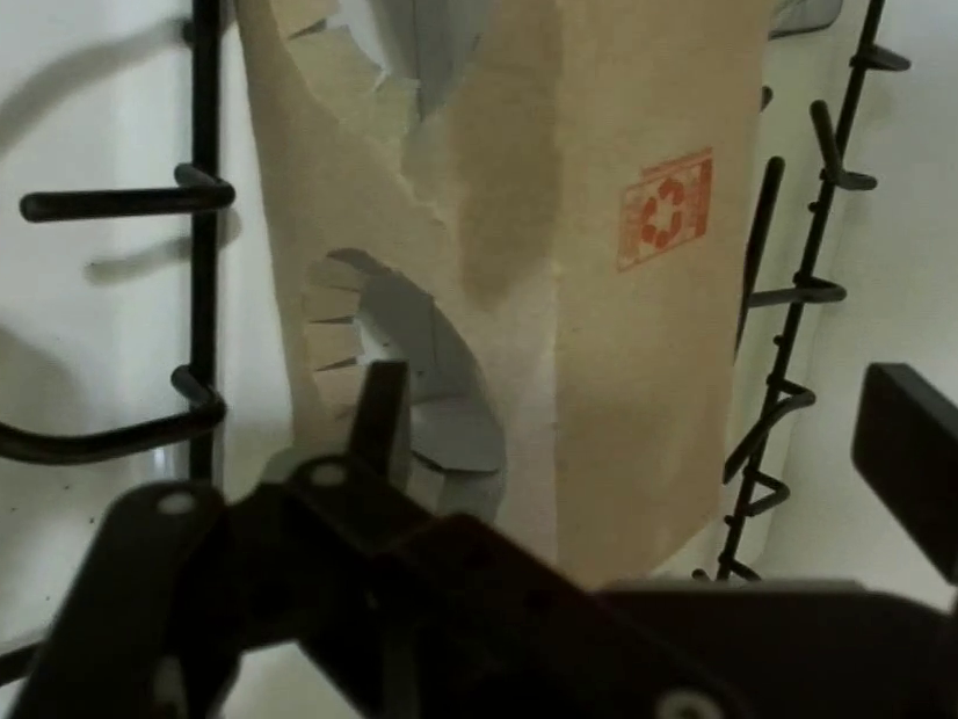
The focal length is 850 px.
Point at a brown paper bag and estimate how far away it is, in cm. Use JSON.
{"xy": [529, 198], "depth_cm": 16.3}
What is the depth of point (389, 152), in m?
0.19
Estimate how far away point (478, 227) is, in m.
0.17
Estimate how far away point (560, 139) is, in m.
0.15
